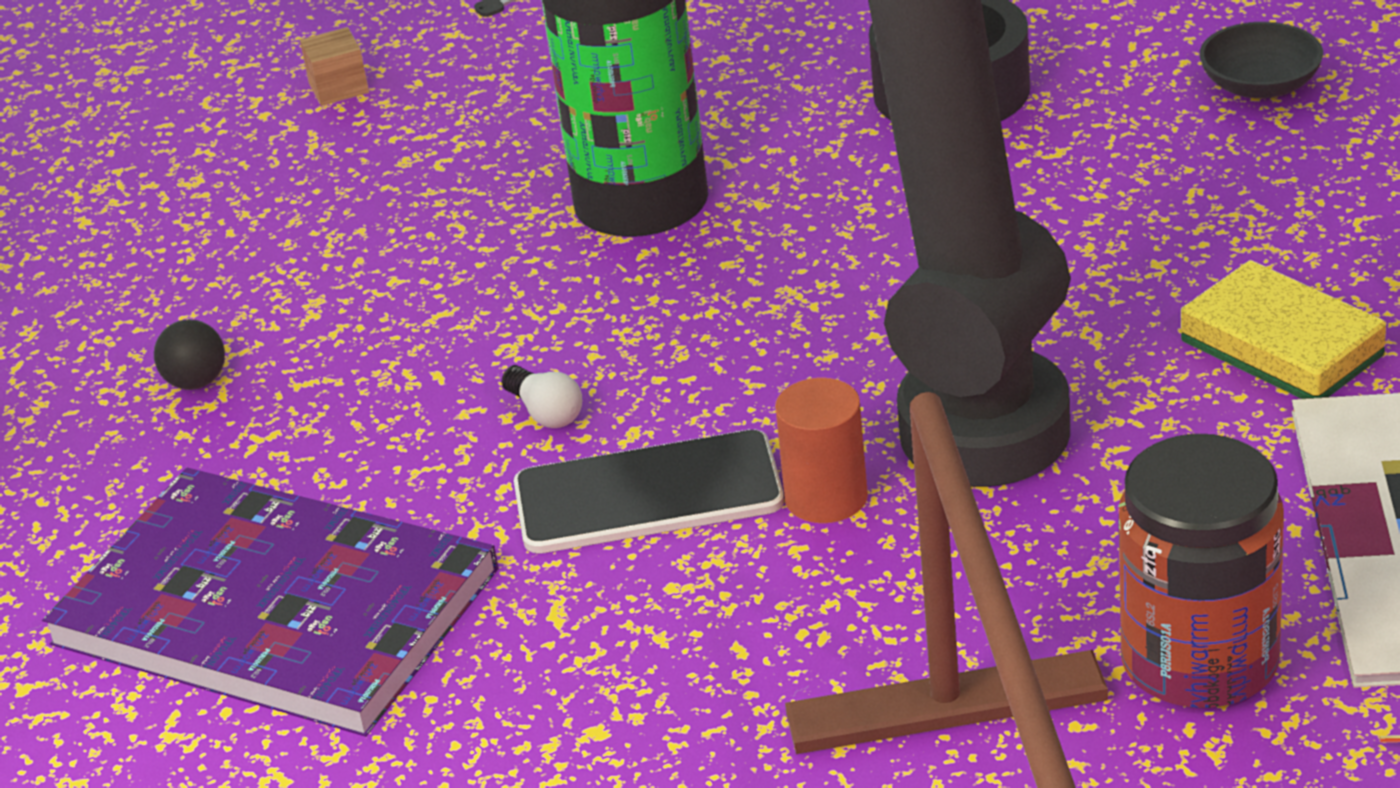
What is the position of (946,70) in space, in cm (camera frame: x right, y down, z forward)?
(12.5, -16.5, 146.9)

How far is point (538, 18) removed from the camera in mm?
2068

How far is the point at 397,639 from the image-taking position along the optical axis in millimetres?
1520

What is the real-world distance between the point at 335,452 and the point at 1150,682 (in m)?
0.51

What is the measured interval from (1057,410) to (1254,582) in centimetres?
22.7

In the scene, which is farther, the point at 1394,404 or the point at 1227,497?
the point at 1394,404

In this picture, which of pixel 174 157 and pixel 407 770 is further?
pixel 174 157

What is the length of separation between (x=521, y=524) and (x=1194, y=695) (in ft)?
1.29

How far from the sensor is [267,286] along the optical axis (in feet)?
6.00

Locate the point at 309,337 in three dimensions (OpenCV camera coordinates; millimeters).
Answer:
(-241, -35, 1781)

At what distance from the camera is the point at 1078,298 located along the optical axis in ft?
5.68

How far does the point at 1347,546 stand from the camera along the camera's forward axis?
1.52m

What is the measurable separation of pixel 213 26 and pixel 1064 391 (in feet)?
2.61

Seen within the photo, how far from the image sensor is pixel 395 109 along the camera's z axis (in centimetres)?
198.7

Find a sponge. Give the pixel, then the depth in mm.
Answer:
[1283,332], 1644 mm

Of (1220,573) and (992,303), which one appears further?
(992,303)

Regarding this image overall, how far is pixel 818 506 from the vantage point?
1.58 m

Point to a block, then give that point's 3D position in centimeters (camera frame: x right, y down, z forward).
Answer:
(334, 66), at (-25.2, -22.6, 198.8)

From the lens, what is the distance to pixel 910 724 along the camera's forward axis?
1.44 m
